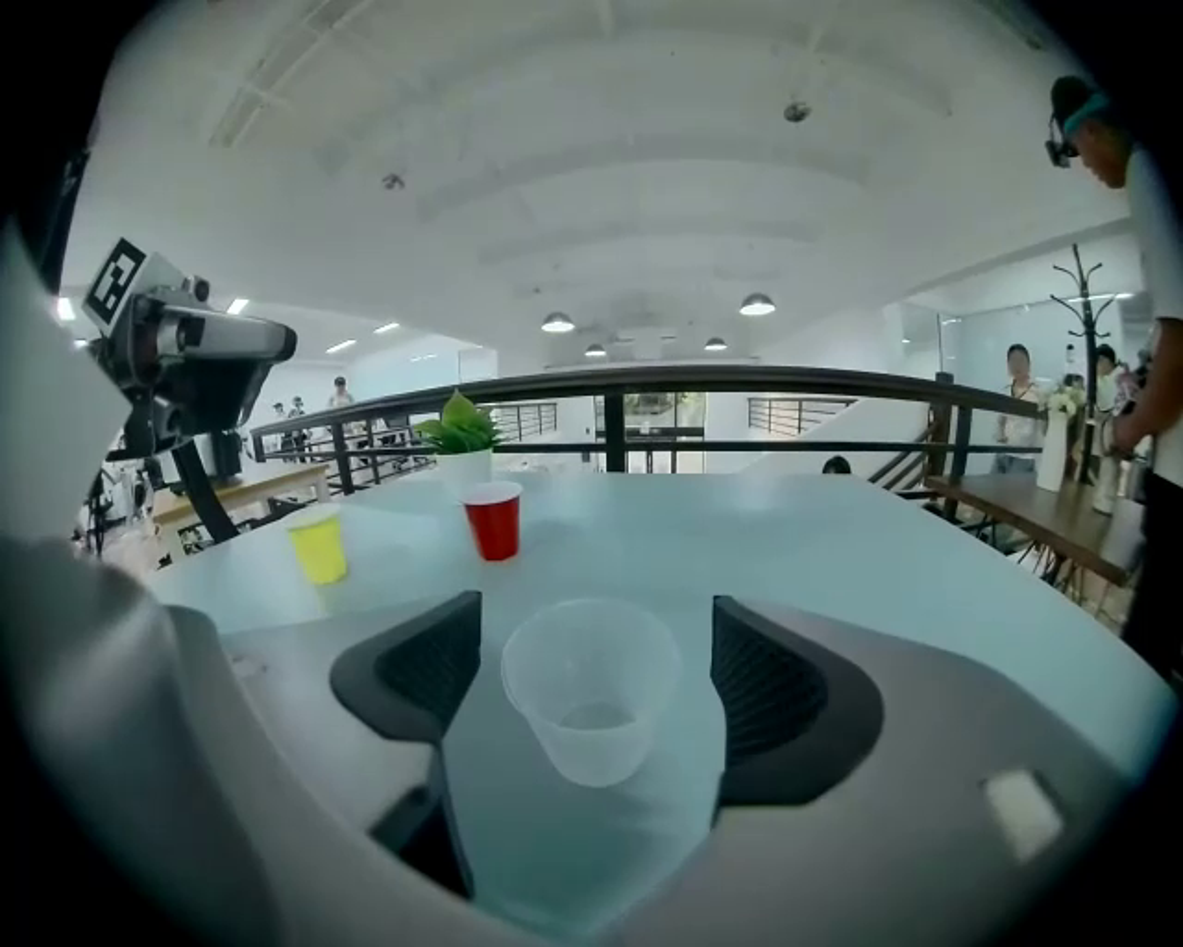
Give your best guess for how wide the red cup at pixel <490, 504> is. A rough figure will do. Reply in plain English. I'd put it at 6 cm.
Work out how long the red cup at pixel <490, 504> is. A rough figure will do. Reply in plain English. close to 10 cm
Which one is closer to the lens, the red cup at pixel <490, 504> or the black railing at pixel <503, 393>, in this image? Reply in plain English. Looks like the red cup.
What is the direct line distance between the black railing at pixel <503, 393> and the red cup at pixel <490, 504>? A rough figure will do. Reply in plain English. They're about 67 cm apart.
